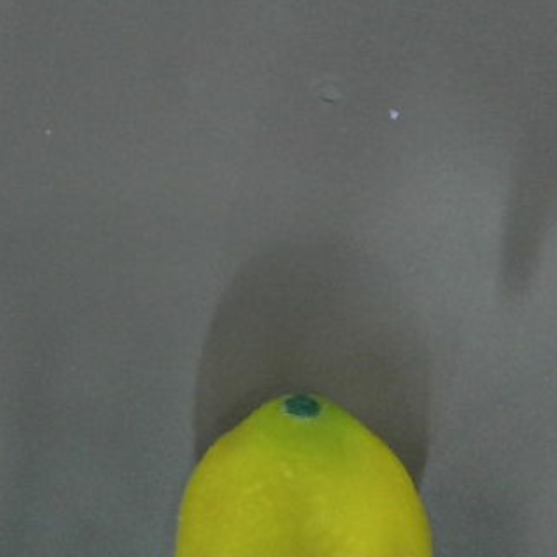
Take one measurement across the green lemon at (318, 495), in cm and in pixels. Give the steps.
True span ≈ 5.6 cm
Edge pixels: (184, 495), (417, 495)
Span in the image = 417 - 184 = 233 px
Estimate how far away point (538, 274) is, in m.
0.204
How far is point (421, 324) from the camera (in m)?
0.211
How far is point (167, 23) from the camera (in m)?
0.198
